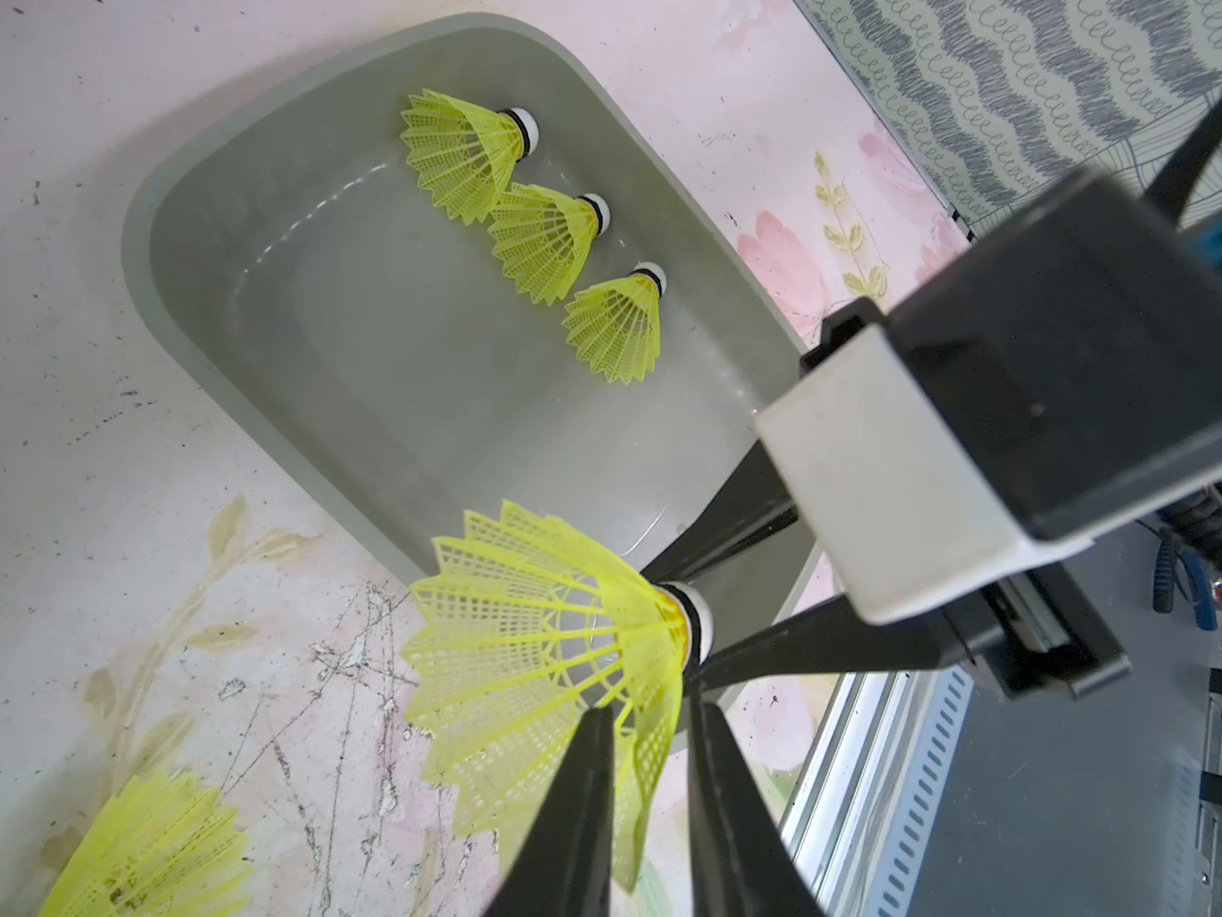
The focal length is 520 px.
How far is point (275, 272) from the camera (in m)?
0.27
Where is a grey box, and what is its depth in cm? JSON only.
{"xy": [135, 238], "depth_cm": 19.9}
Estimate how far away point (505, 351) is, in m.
0.32
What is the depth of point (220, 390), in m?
0.20
